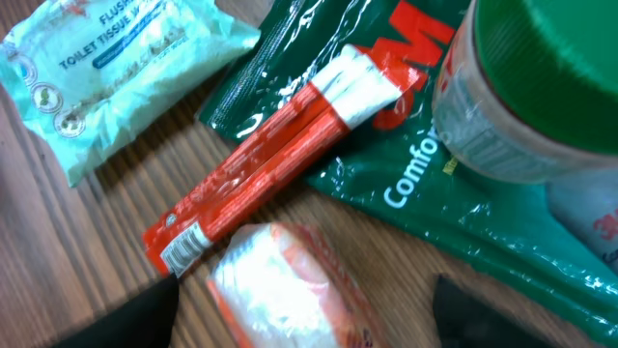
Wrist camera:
Query: Estimate how far from the lens the surface at (321, 205) is. Report lengths in m.
Result: 0.151 m
Query: What depth does the camera see the surface at (486, 126) at in m?
Result: 0.089 m
Query: Tell me if the surface at (506, 327) is beyond 0.2 m from the camera. Write 1 for yes and 0 for no.
Result: 0
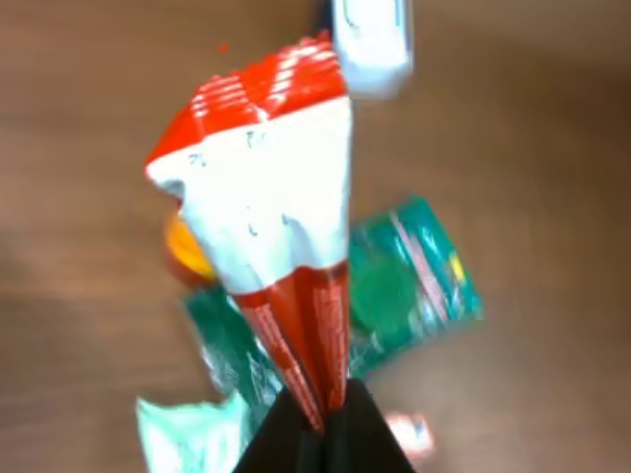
Query: Estimate how far from the lens the surface at (274, 381) is. Report lengths in m.
Result: 0.412 m
Query: What depth does the camera see the surface at (221, 28) at in m?
Result: 0.515 m
Query: Tell me if the surface at (380, 74) is beyond 0.7 m from the camera. Write 1 for yes and 0 for no.
Result: 0
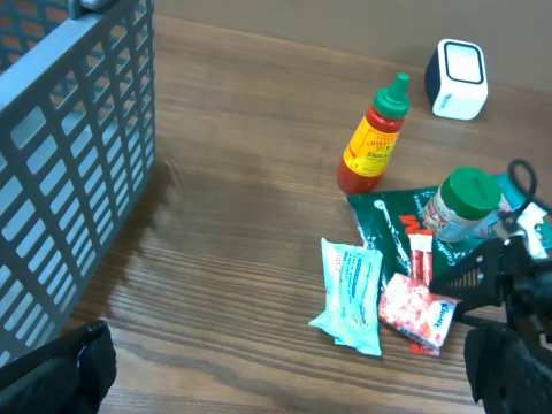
Query: Estimate how far from the lens the surface at (87, 319) is. Report lengths in m.
Result: 0.385 m
Query: What depth does the camera see the surface at (99, 47) at in m?
Result: 0.283 m
Query: Tell me if the surface at (54, 24) is beyond 0.93 m from the camera. Write 1 for yes and 0 for no.
Result: 0
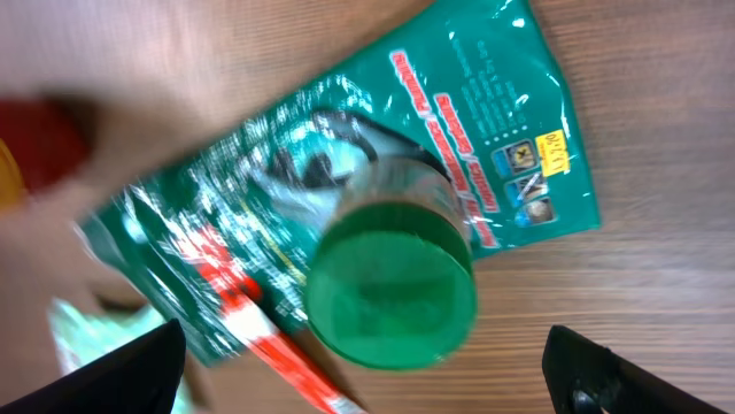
Query: Estimate how far from the lens the surface at (695, 323) is. Report lengths in m.
Result: 0.229 m
Query: What depth does the camera see the surface at (46, 31) at in m?
Result: 0.201 m
Query: Tell me if the surface at (272, 122) is beyond 0.46 m from the camera. Write 1 for yes and 0 for no.
Result: 0
